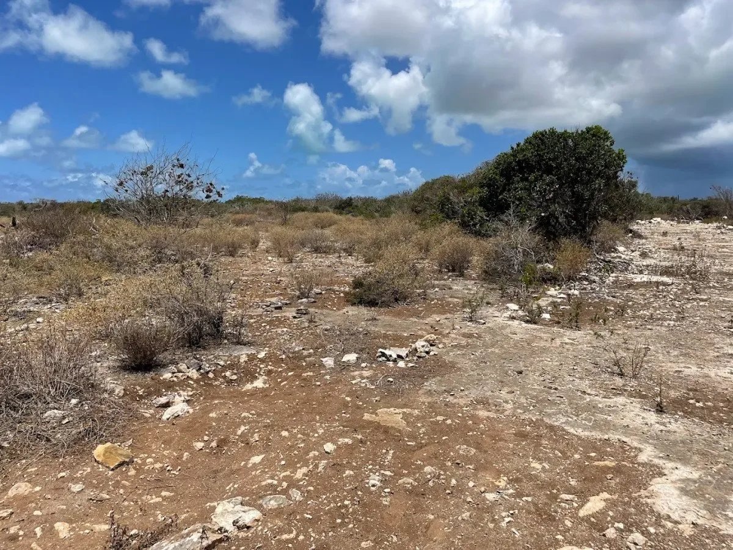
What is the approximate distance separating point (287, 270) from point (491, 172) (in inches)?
285

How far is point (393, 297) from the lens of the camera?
26.7ft

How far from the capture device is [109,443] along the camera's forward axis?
137 inches

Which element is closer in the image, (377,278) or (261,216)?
(377,278)

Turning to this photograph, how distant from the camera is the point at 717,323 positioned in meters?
6.76

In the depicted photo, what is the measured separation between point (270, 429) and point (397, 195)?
26.0 meters

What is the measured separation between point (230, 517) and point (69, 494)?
3.58 ft

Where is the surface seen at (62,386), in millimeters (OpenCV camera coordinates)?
(-2471, 906, 3896)

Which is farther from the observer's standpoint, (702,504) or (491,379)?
(491,379)

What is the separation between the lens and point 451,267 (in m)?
11.0

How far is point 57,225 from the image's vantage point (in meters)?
13.1

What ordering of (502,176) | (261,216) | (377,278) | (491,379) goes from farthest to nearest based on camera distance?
(261,216) → (502,176) → (377,278) → (491,379)

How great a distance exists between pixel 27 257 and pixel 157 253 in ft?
11.5

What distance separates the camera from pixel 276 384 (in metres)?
4.85

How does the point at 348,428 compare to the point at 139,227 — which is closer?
the point at 348,428

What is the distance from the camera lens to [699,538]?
262 centimetres

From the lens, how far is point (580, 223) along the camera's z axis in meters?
12.7

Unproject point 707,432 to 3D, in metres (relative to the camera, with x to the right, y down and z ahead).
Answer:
(2.70, 1.25, 3.80)

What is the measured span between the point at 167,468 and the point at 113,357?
2.21 metres

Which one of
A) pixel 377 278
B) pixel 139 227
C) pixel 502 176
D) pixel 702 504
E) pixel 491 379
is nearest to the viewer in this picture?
pixel 702 504

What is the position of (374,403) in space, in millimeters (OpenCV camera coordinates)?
(69, 1159, 4320)

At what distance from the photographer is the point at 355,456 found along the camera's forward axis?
3461 mm

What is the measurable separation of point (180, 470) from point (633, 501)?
9.75ft
